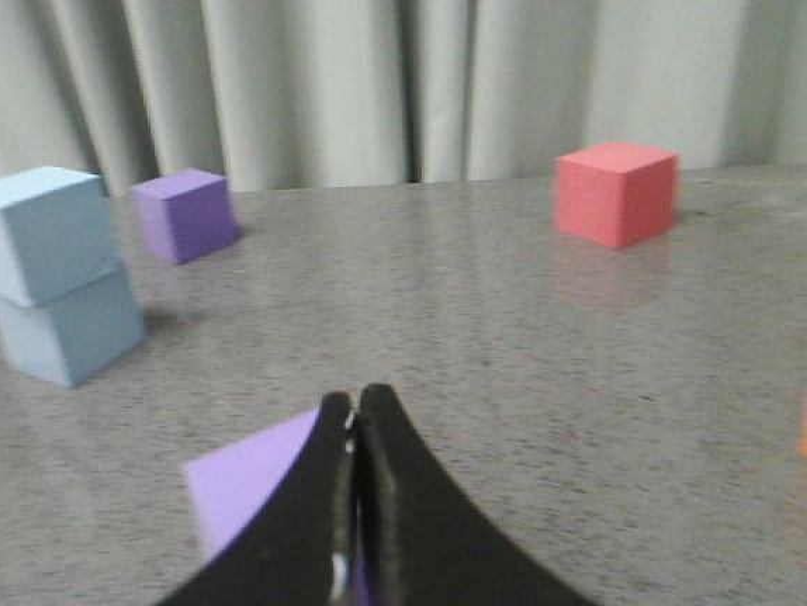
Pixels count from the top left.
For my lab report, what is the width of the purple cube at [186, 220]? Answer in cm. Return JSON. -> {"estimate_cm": 7.9}
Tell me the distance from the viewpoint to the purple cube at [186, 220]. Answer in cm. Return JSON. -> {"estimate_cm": 57.3}
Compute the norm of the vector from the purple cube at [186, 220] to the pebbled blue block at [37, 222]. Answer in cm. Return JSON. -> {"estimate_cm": 18.9}
